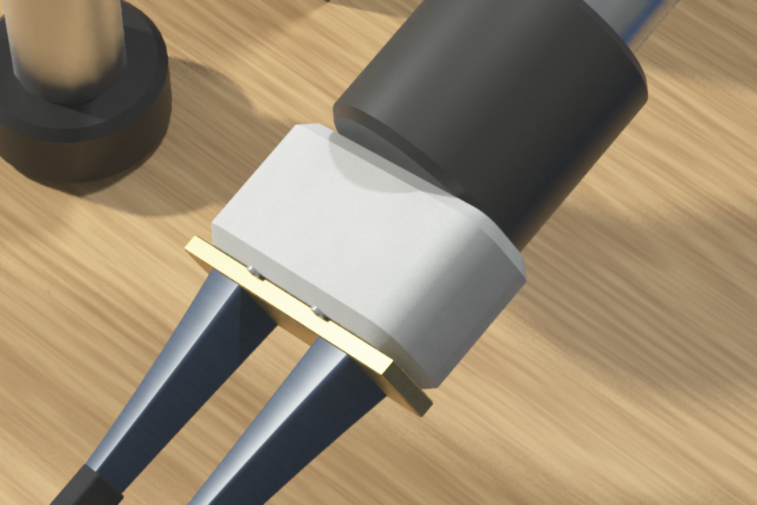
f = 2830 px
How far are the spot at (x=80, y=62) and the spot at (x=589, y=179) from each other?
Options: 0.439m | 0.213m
0.213m
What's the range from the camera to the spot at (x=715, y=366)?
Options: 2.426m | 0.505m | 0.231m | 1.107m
1.107m
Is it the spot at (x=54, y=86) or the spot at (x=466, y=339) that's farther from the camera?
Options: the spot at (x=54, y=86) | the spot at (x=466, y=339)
the spot at (x=54, y=86)
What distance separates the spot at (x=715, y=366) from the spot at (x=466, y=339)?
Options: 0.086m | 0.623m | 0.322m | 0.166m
0.322m
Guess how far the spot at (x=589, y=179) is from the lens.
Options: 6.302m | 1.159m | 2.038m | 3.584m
1.159m
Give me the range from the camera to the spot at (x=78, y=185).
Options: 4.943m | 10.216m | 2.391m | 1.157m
1.157m
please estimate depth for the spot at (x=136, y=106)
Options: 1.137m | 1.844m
1.137m
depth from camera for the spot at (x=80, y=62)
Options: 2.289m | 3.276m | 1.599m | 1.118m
1.118m
